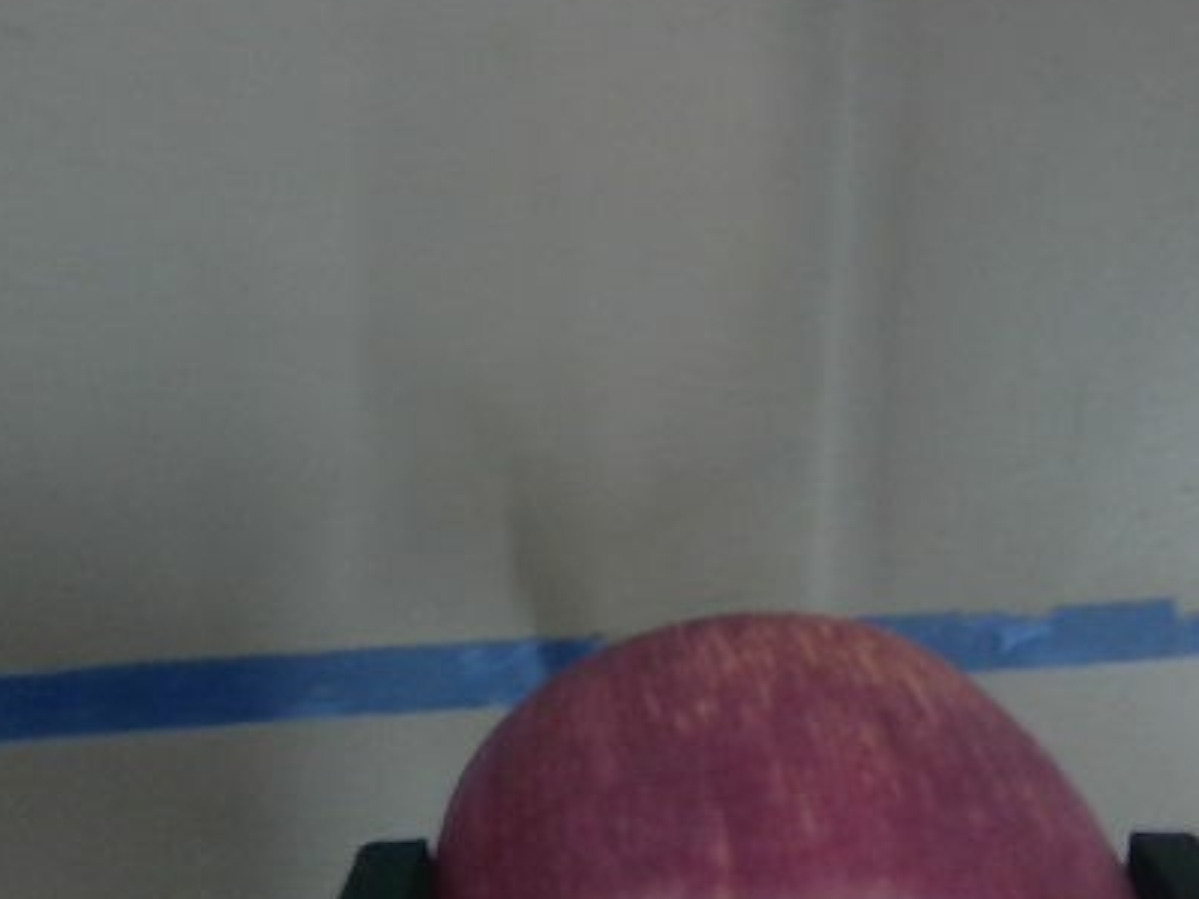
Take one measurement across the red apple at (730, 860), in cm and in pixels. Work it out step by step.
Actual size: about 7.4 cm
Edges: (439, 860), (1116, 860)
Apparent size = 1116 - 439 = 677 px
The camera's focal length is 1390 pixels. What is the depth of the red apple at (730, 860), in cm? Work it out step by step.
Depth = focal length * actual size / apparent size = 1390 * 7.4 / 677 = 15.2 cm
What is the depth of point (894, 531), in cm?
20.8
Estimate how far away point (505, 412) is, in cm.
19.4
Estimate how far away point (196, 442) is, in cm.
18.7
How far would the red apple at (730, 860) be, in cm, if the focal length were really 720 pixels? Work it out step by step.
Depth = focal length * actual size / apparent size = 720 * 7.4 / 677 = 7.9 cm
